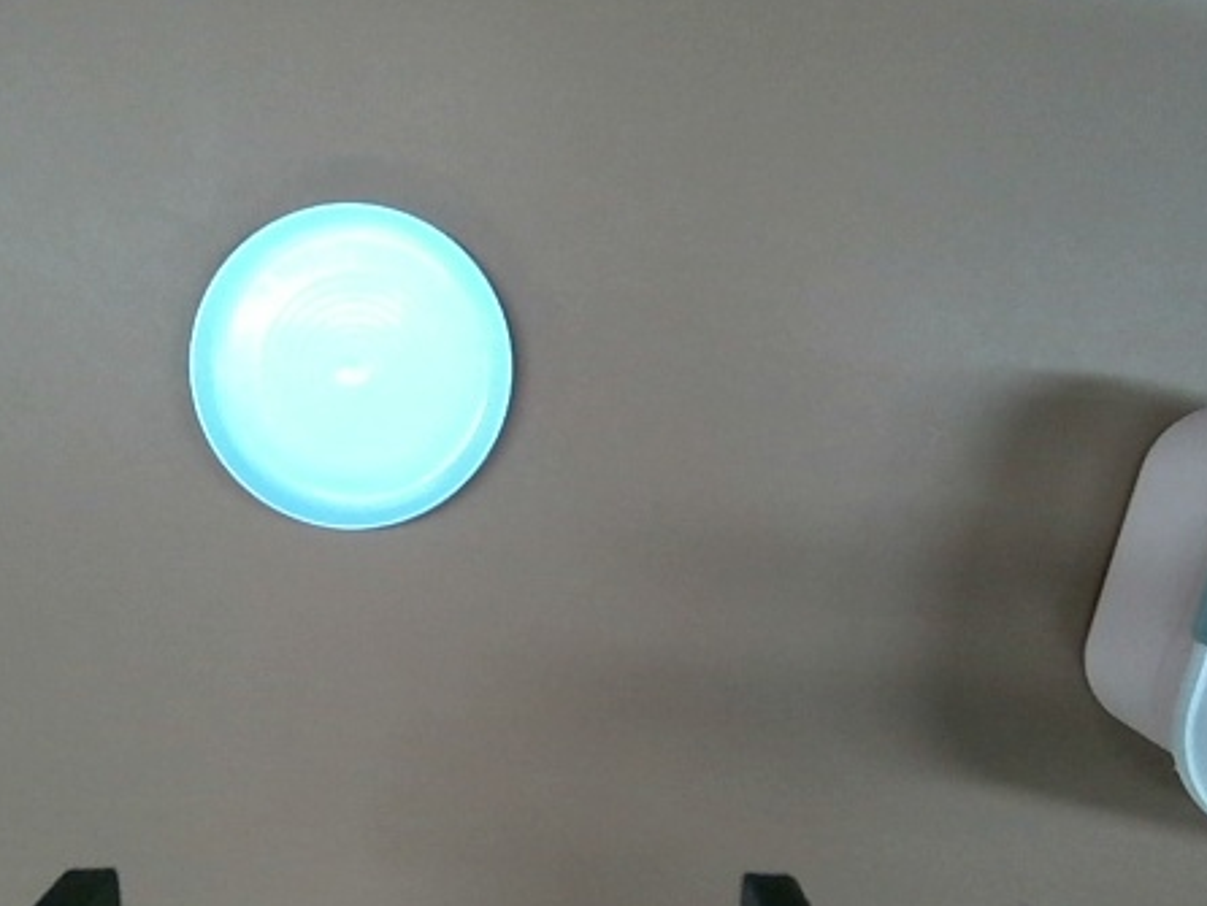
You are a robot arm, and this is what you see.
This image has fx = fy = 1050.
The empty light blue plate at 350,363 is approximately 18.4 cm in width.
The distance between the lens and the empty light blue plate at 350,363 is 60.9 cm.
